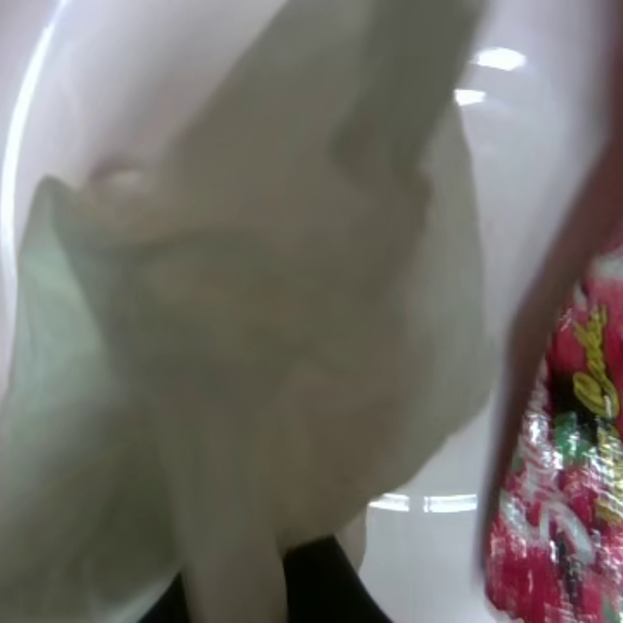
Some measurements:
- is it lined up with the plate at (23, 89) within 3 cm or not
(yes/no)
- No.
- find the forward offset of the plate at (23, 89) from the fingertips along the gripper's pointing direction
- The remaining forward travel before the fingers are even with the plate at (23, 89) is 3.2 cm.
